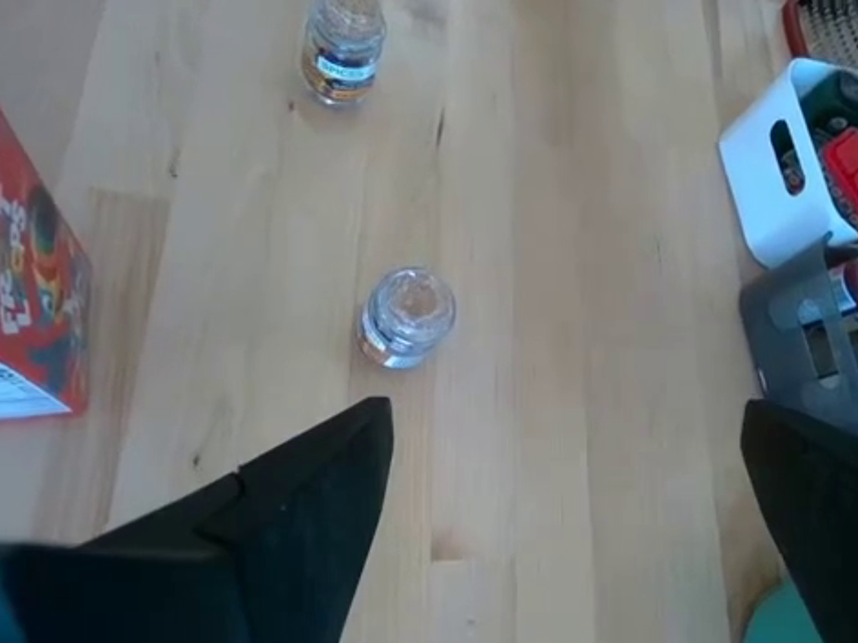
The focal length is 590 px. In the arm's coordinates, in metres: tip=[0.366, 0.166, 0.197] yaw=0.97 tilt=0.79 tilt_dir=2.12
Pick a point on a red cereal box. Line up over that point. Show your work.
Red cereal box: pixel (13, 261)
Where the gripper would land: (374, 496)
Offset right in the image ≈ -0.132 m
Offset up in the image ≈ 0.058 m
Image right, in the arm's axes = (cos(yaw), sin(yaw)) = (cos(0.97), sin(0.97)) = (0.565, 0.825)
Image up, in the arm's axes = (-sin(yaw), cos(yaw)) = (-0.825, 0.565)
Move = offset right * image right + offset up * image up = -0.132 * (0.565, 0.825) + 0.058 * (-0.825, 0.565) = (-0.122, -0.076) m
Target = tip + move = (0.366, 0.166) + (-0.122, -0.076) = (0.244, 0.090) m
Length of the move = sqrt((-0.122)^2 + (-0.076)^2) = 0.144 m
Lined up to begin with (within 0.02 m)? 0.144 >= 0.02, so no
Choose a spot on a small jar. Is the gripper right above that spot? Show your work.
Small jar: pixel (361, 33)
Where the gripper would land: (374, 496)
Offset right in the image ≈ -0.037 m
Offset up in the image ≈ 0.226 m
Image right, in the arm's axes = (cos(yaw), sin(yaw)) = (cos(0.97), sin(0.97)) = (0.565, 0.825)
Image up, in the arm's axes = (-sin(yaw), cos(yaw)) = (-0.825, 0.565)
Move = offset right * image right + offset up * image up = -0.037 * (0.565, 0.825) + 0.226 * (-0.825, 0.565) = (-0.207, 0.097) m
Target = tip + move = (0.366, 0.166) + (-0.207, 0.097) = (0.159, 0.263) m
Length of the move = sqrt((-0.207)^2 + 0.097^2) = 0.229 m
Lined up (within 0.02 m)? 0.229 >= 0.02, so no
